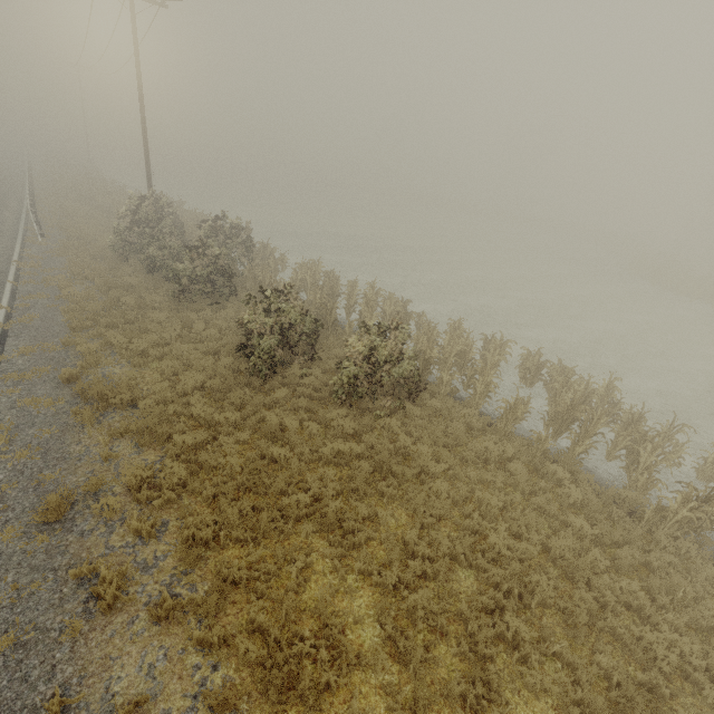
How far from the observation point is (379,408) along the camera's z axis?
1117cm

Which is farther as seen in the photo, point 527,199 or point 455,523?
point 527,199

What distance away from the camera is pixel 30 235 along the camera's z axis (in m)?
21.9

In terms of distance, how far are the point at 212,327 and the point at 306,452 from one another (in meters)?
7.32

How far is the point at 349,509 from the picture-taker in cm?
802

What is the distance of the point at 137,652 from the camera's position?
17.7ft

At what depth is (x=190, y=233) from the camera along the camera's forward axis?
22.9 meters

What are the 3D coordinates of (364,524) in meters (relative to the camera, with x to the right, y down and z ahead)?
(0.16, 3.59, 7.64)

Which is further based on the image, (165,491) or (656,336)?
(656,336)

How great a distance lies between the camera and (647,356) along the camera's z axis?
19359 millimetres

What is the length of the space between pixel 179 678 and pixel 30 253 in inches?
892

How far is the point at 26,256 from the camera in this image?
18688 mm

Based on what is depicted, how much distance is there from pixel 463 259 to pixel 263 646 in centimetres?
3370

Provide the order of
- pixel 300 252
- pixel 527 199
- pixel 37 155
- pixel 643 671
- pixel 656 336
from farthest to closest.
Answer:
pixel 527 199, pixel 37 155, pixel 300 252, pixel 656 336, pixel 643 671

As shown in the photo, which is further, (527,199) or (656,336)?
(527,199)

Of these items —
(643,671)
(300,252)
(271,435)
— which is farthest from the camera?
(300,252)

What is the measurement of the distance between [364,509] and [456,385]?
297 inches

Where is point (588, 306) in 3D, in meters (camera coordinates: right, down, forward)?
(16.99, -3.73, 26.20)

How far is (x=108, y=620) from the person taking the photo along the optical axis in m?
5.68

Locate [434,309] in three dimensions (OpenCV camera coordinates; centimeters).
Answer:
(458, -280, 2111)
